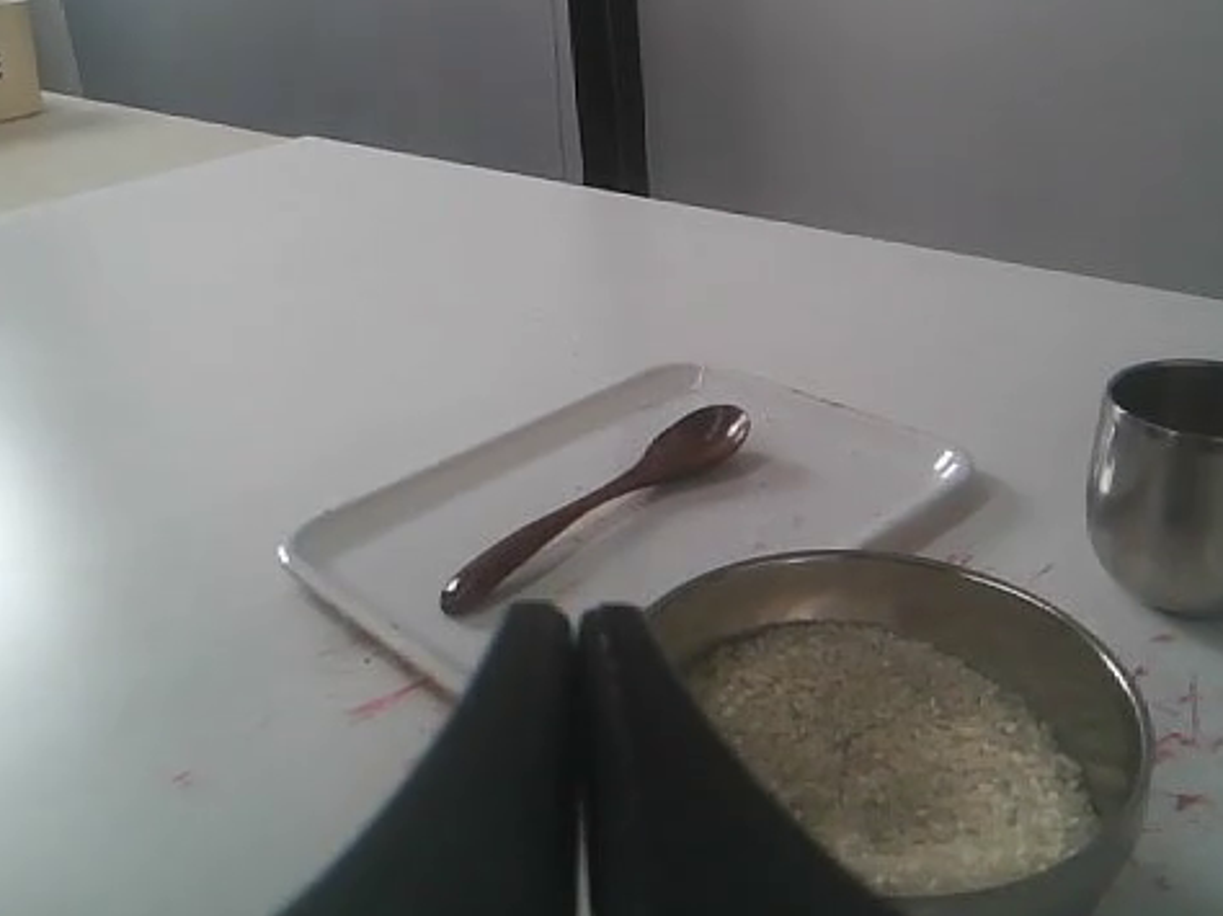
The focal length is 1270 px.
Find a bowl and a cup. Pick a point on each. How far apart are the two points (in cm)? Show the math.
Bowl: at (1079, 682), depth ~ 34.3 cm
Cup: at (1206, 481), depth ~ 43.6 cm
Gap across the image ~ 9.2 cm
Depth gap = 43.6 - 34.3 = 9.3 cm
Total distance = sqrt(gap across the image**2 + depth gap**2) = sqrt(9.2**2 + 9.3**2) = 13.1 cm
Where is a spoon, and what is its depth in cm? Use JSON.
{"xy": [605, 496], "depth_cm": 55.1}
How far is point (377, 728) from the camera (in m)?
0.433
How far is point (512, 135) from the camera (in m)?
1.624
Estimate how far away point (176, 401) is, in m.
0.722
